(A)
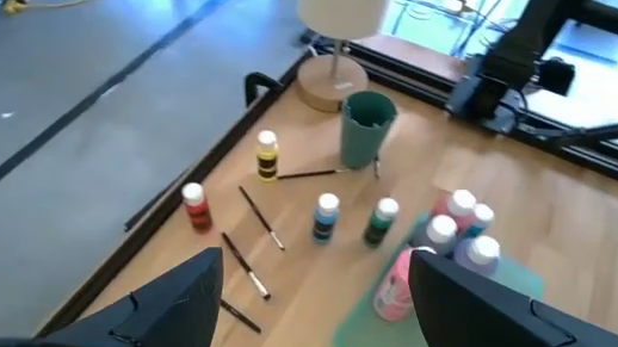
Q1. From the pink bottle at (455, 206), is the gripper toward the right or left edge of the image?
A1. Left.

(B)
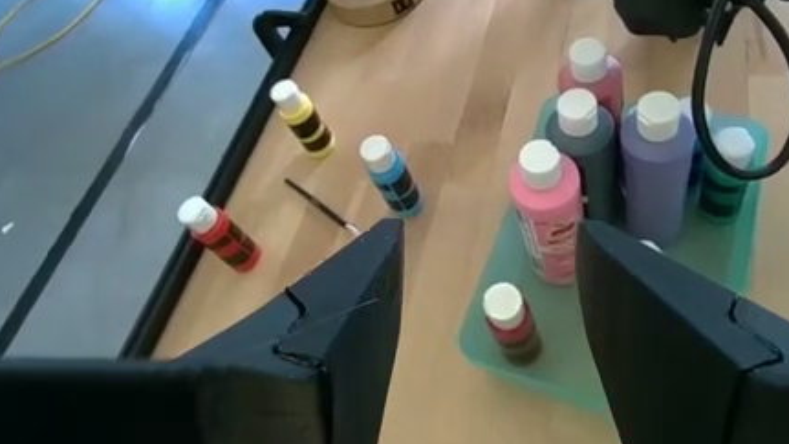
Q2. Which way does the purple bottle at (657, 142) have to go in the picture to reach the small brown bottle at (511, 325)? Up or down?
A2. Down.

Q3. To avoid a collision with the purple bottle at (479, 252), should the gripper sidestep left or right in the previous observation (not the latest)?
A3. Left.

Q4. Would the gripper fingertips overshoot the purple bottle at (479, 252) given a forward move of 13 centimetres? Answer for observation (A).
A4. Nope.

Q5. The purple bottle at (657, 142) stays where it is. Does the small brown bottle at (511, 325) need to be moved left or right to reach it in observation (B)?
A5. Right.

